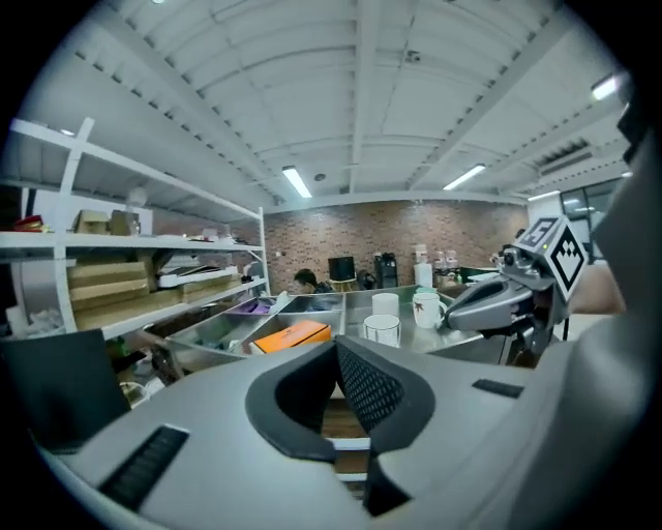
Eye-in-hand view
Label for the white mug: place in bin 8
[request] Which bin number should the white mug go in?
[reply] Bin 8
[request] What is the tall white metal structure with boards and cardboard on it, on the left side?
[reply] A shelving unit
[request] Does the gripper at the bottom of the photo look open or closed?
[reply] Open
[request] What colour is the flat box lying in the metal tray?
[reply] Orange
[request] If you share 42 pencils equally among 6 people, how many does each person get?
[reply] Each person gets 7 pencils.
[request] Estimate depth: the cup seen at (x=383, y=329). In feet, please.
[reply] It's 0.9 feet away.
